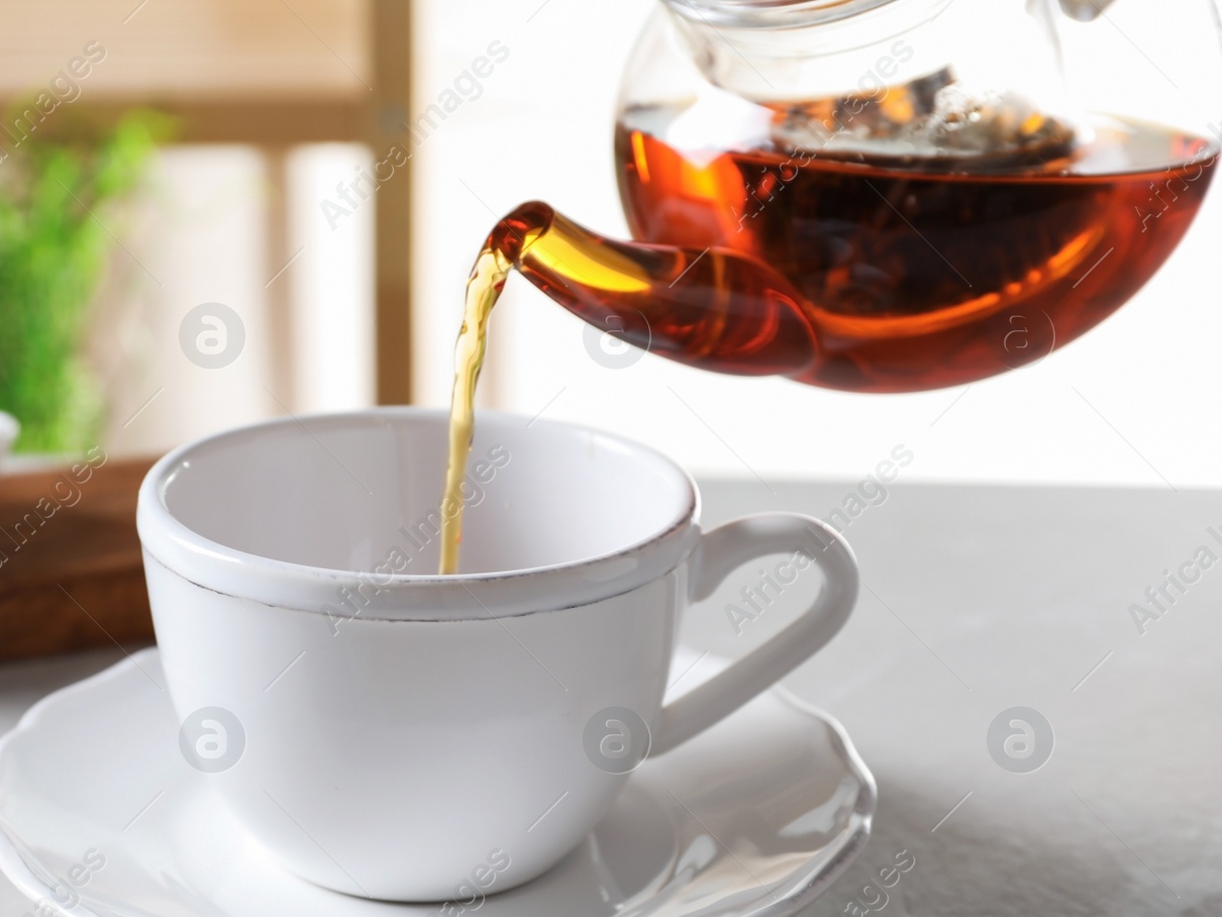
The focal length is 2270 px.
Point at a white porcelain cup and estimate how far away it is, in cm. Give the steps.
Location: (439, 661)
Edge pixels: (159, 646), (851, 608)
Size in the image = sqrt((851 - 159)**2 + (646 - 608)**2) = 693 px
True size ~ 11.5 cm
Distance = focal length * true size / size in the image = 2270 * 11.5 / 693 = 37.7 cm
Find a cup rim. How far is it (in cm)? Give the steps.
Location: (407, 585)
Edge pixels: (140, 536), (689, 551)
Size in the image = sqrt((689 - 140)**2 + (551 - 536)**2) = 549 px
True size ~ 8.7 cm
Distance = focal length * true size / size in the image = 2270 * 8.7 / 549 = 36.0 cm
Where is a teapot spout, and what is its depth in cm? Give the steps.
Location: (665, 296)
Edge pixels: (490, 234), (819, 354)
Size in the image = sqrt((819 - 490)**2 + (354 - 234)**2) = 350 px
True size ~ 6.1 cm
Distance = focal length * true size / size in the image = 2270 * 6.1 / 350 = 39.6 cm
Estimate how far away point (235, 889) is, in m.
0.383
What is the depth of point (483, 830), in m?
0.373
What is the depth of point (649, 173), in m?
0.425
